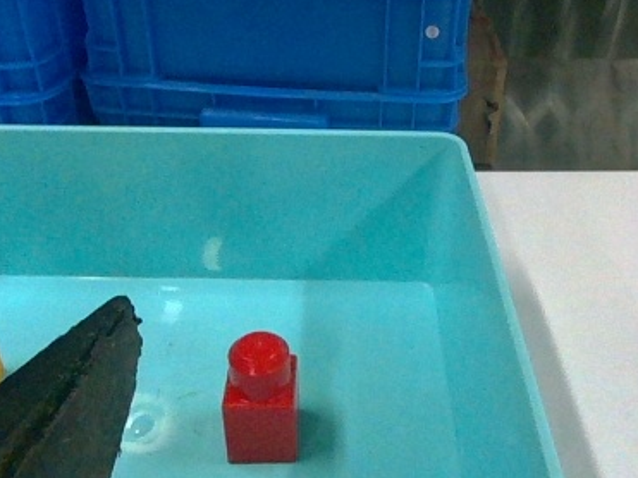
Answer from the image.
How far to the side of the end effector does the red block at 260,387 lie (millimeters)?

53 mm left

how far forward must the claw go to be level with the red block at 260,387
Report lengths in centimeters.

12.5 cm

